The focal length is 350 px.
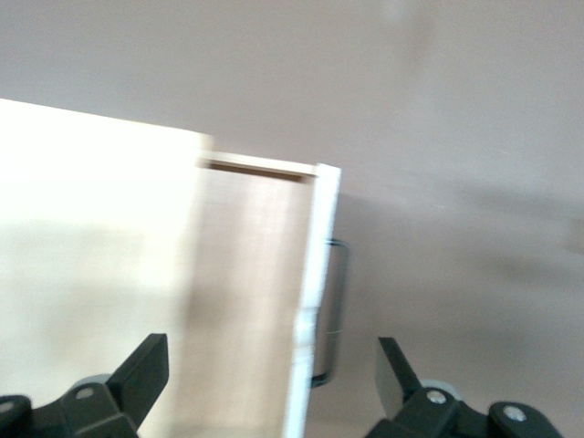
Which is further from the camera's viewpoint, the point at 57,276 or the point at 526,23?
the point at 526,23

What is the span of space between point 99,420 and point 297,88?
507 mm

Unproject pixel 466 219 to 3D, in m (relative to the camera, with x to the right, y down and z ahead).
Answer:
(0.268, -0.005, 0.550)

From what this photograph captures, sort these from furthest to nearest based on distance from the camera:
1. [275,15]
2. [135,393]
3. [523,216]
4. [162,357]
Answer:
[523,216] → [275,15] → [162,357] → [135,393]

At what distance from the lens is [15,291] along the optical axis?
31.5cm

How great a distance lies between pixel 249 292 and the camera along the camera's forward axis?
16.26 inches

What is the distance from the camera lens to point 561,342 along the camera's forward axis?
572 millimetres

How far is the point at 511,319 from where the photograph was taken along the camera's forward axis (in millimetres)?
564

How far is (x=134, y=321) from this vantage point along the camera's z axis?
12.62 inches

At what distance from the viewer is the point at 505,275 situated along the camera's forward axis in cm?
55.8

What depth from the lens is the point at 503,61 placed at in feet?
1.77

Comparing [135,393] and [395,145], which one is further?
[395,145]

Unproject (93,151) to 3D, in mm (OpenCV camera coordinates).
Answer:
(-178, -63, 310)

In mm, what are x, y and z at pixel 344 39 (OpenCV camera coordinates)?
(74, -274, 525)

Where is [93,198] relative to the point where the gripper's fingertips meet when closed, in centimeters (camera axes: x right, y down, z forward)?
(-16.9, -8.4, 14.8)

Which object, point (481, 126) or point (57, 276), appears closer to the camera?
point (57, 276)

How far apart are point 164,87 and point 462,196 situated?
47.9 cm

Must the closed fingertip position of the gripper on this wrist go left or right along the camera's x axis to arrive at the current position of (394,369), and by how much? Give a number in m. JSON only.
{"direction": "right", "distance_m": 0.045}

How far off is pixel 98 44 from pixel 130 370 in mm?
548

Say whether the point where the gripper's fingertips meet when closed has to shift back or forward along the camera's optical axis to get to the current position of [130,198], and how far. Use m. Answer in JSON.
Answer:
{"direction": "forward", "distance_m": 0.149}

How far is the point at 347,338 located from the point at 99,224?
0.39m

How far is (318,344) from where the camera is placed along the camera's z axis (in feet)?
1.81

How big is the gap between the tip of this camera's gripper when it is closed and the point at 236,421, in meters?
0.30

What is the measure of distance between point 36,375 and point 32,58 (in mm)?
442

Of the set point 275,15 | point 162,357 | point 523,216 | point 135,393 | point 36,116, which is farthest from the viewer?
point 523,216

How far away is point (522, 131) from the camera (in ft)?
1.79

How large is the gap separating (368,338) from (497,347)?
0.21 metres
